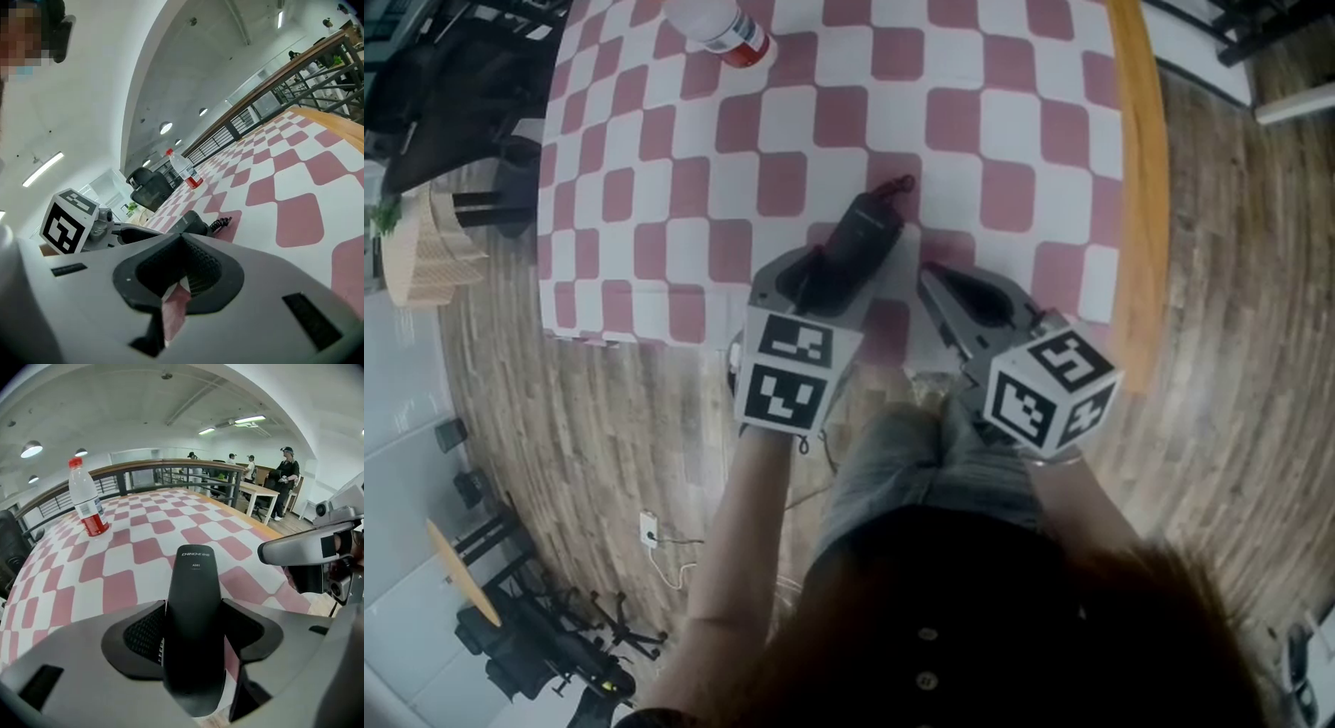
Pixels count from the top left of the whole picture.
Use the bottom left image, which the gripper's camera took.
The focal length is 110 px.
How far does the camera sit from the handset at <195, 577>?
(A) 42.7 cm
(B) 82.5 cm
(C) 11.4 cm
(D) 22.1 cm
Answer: C
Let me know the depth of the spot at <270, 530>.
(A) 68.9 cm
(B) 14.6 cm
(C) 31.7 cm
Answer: C
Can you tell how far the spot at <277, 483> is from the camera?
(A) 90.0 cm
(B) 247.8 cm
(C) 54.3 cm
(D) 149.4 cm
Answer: D
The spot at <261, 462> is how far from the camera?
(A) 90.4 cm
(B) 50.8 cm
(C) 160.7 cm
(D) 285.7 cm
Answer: D
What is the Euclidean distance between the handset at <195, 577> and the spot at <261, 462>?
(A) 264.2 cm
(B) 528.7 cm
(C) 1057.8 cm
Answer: B
